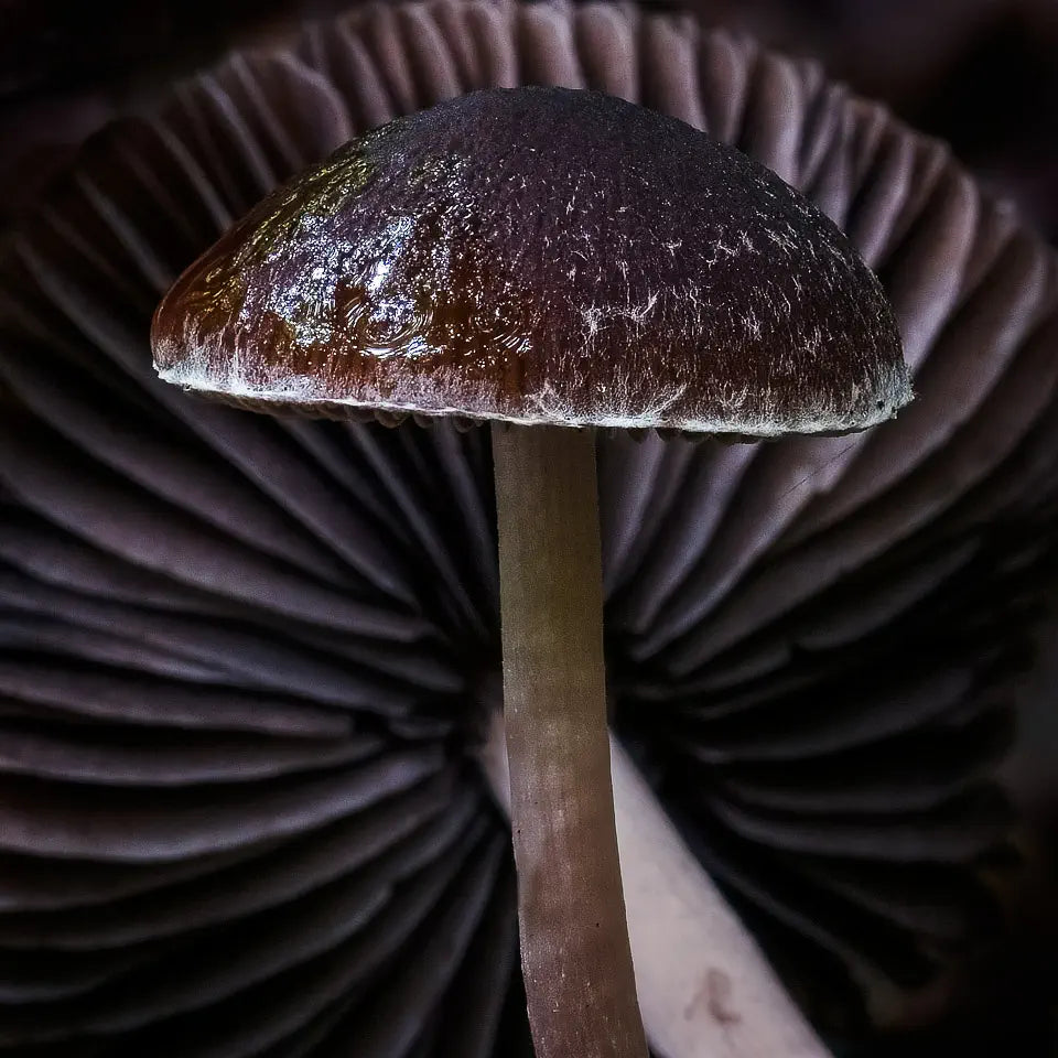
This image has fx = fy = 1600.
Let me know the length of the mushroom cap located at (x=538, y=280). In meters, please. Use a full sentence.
The maximum extent of the mushroom cap located at (x=538, y=280) is roughly 0.020 meters.
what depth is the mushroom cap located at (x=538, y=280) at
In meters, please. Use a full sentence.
From the viewpoint of this photo, the mushroom cap located at (x=538, y=280) is 0.045 meters away.
